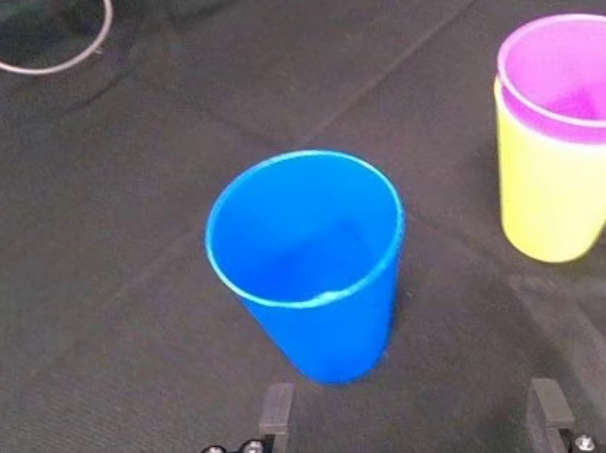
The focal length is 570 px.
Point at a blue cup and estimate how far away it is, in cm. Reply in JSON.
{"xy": [304, 231], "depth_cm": 23.1}
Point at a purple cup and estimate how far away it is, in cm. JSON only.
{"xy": [584, 79], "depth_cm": 23.9}
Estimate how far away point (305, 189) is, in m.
0.215
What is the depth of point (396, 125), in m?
0.330
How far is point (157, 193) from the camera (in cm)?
31.1
